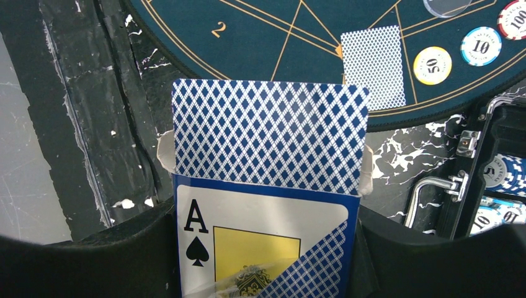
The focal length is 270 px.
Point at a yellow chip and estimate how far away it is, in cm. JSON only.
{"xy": [432, 65], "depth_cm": 28.9}
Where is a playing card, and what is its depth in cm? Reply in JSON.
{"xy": [371, 48], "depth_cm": 29.2}
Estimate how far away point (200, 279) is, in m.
0.099
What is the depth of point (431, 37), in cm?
28.7
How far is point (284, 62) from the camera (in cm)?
30.0
